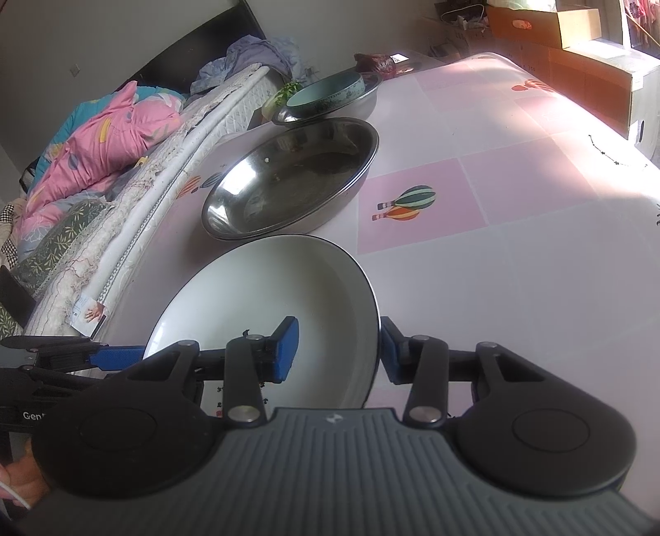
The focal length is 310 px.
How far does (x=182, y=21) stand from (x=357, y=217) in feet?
6.821

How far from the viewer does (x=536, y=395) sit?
0.055 m

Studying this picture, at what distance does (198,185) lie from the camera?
48.4cm

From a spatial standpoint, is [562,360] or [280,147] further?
[280,147]

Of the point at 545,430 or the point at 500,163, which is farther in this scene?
the point at 500,163

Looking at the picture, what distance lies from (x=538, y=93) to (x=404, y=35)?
161.8cm

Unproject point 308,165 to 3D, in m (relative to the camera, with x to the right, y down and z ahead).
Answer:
(-0.029, -0.100, 0.342)

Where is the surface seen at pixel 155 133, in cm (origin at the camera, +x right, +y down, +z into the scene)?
(-54.2, -36.3, 77.5)

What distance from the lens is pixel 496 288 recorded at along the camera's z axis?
0.547 feet

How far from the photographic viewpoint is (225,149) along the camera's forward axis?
0.554 meters

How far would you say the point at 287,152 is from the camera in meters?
0.359

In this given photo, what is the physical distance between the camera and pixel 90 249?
0.392 metres

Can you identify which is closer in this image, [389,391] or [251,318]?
[389,391]

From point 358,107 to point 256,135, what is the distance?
0.814 feet

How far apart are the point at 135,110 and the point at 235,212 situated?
86.1 centimetres

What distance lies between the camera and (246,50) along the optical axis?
1.321 meters

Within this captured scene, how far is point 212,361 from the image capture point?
0.276 ft

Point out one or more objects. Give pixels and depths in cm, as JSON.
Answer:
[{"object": "bed", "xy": [136, 198], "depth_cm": 51.7}]
